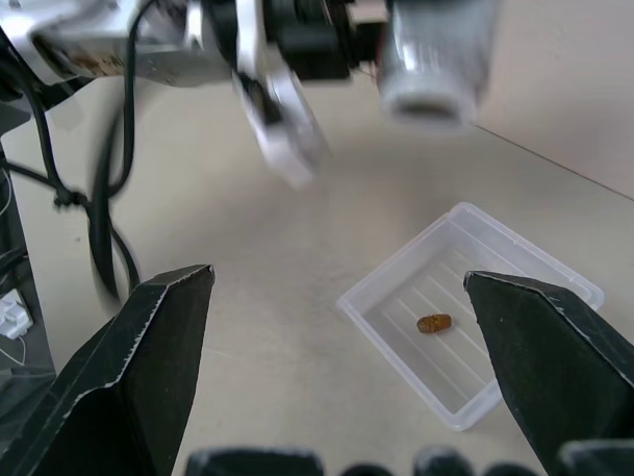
What's the distance to the spot at (437,357) from the camera position? Tell me briefly.
Looks like 24.9 centimetres.

what's the real distance the box seen at (468,336) to the spot at (10,80)
Tell me briefly.
31.1 centimetres or so.

In the actual world, the spot at (249,341) is how far from the spot at (322,67)? Tell me briefly.
roughly 18.5 centimetres

Measure the spot at (344,400) to the spot at (437,357), straight line. Tell me briefly.
Just about 6.3 centimetres.

How far apart, point to point, are the spot at (531,320) and the spot at (8,73)? Tell me briefly.
Roughly 28.4 centimetres in a straight line.

Which is the far one, the spot at (249,341) or the spot at (322,67)? Tell me briefly.
The spot at (249,341), by depth.

